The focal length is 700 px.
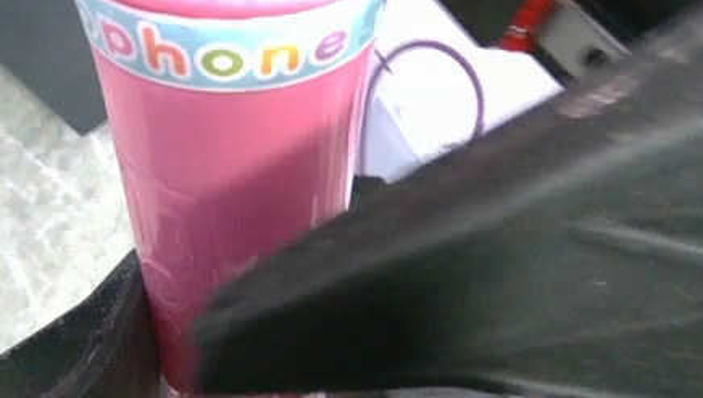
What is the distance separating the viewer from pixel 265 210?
0.083 metres

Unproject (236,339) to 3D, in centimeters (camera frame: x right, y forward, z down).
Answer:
(-1.0, 6.1, 1.2)

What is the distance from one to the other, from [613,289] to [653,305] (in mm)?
10

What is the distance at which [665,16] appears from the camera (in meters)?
0.127

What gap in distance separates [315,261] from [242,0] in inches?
0.95

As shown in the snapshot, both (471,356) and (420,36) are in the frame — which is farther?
(420,36)

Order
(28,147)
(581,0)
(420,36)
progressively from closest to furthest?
(581,0) < (28,147) < (420,36)

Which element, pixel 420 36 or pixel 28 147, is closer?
pixel 28 147

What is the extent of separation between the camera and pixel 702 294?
0.084 metres

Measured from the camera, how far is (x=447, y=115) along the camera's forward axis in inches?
30.39

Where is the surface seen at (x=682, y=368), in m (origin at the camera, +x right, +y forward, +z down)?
(0.040, 0.089, 0.021)

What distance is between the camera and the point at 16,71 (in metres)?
0.392

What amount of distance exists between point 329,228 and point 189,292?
4.3 centimetres

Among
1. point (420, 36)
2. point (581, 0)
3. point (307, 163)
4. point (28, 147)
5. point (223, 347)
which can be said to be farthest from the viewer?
point (420, 36)

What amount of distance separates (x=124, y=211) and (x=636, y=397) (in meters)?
0.438

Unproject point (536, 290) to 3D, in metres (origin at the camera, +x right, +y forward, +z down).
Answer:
(0.017, 0.069, 0.009)

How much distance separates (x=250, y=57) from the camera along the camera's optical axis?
6.7cm

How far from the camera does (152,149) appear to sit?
0.078 meters

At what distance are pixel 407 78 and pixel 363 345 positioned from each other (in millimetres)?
703

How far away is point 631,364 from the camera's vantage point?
0.282 feet

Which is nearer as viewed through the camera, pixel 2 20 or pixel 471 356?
pixel 471 356

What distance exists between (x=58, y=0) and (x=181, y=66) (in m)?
0.344

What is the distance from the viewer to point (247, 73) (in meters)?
0.068
